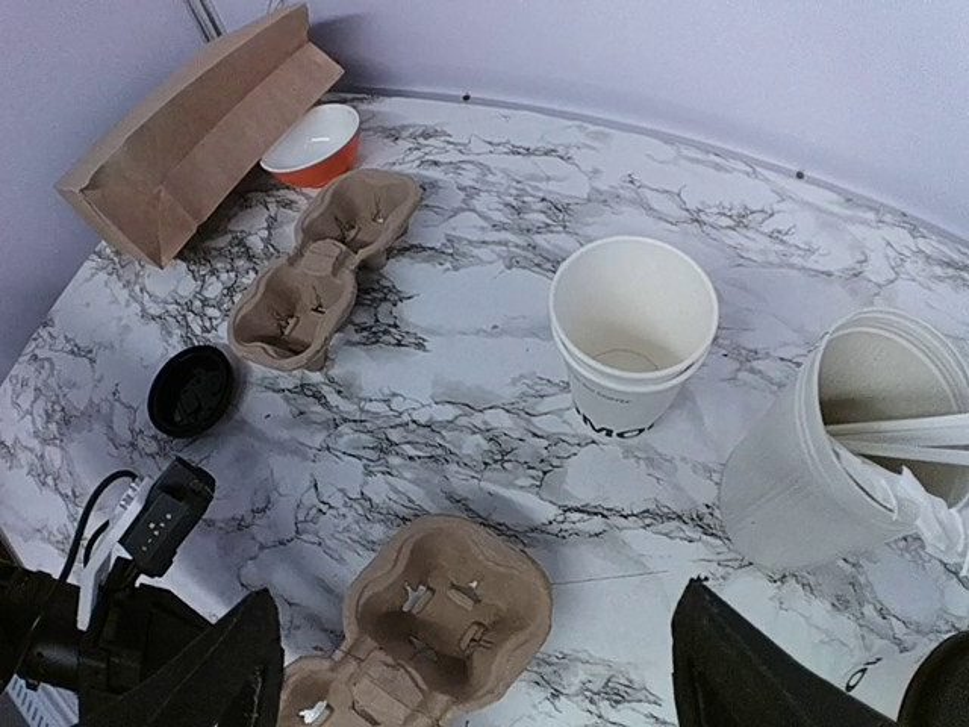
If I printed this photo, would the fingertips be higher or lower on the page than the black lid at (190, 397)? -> Lower
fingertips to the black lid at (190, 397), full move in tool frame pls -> 10.0 inches to the left / 5.0 inches down / 12.0 inches forward
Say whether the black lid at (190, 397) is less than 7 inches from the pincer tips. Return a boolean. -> False
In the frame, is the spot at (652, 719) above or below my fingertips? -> Below
